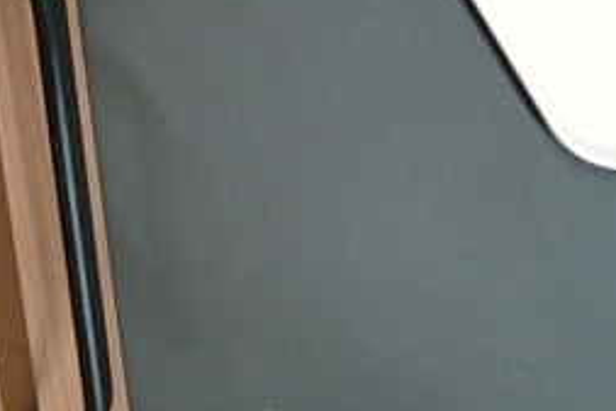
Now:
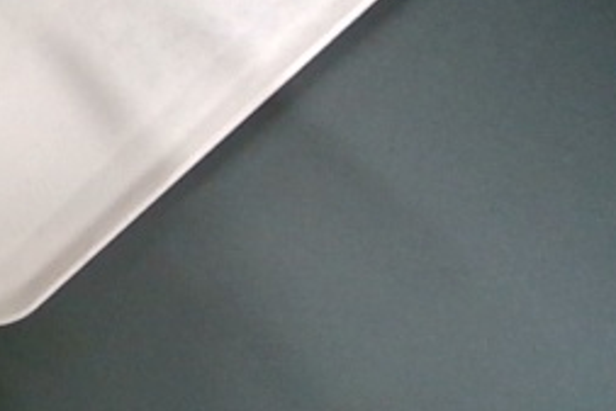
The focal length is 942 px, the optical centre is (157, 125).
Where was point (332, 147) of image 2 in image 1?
out of view
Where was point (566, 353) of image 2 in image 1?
out of view
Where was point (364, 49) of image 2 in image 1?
out of view
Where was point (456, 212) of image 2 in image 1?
out of view
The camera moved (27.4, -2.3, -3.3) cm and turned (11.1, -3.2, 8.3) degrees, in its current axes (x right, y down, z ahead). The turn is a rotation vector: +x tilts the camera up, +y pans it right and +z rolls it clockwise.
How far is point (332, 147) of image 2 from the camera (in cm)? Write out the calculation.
Same point in image 1: out of view, so can't triangulate
Depth by eye ~ 35.5 cm
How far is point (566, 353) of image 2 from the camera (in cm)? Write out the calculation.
Same point in image 1: out of view, so can't triangulate
Depth by eye ~ 34.5 cm
